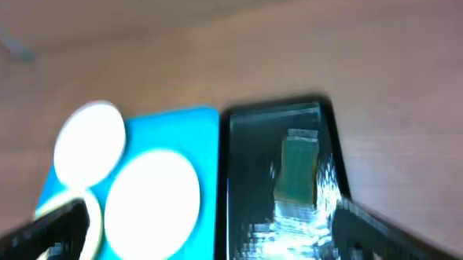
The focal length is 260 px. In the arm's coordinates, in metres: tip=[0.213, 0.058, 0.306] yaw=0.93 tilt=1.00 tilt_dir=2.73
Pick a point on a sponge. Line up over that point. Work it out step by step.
Sponge: at (298, 170)
Where the gripper would land: (285, 252)
Error right in the image ≈ 0.034 m
Error up in the image ≈ 0.107 m
Image right, in the arm's axes = (cos(yaw), sin(yaw)) = (cos(0.93), sin(0.93)) = (0.598, 0.802)
Image up, in the arm's axes = (-sin(yaw), cos(yaw)) = (-0.802, 0.598)
Move = error right × image right + error up × image up = 0.034 × (0.598, 0.802) + 0.107 × (-0.802, 0.598) = (-0.065, 0.091) m
Goal = tip + move = (0.213, 0.058) + (-0.065, 0.091) = (0.148, 0.149) m
Length of the move = √((-0.065)² + 0.091²) = 0.112 m
Lined up before moving (within 0.02 m)? 0.112 ≥ 0.02, so no
